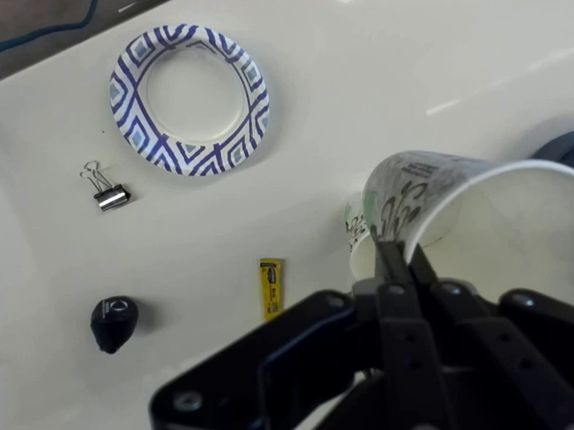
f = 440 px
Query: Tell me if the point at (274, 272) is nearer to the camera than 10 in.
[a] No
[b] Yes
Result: [a] No
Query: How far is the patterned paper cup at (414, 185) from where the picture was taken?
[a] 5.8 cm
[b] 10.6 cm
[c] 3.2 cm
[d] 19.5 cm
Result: [d] 19.5 cm
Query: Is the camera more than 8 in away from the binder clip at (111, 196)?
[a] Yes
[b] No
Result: [a] Yes
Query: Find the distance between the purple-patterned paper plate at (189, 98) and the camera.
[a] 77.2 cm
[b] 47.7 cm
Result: [b] 47.7 cm
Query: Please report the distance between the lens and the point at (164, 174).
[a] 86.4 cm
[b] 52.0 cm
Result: [b] 52.0 cm
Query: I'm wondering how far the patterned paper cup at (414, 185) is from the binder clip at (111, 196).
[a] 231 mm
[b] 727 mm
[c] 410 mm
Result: [c] 410 mm
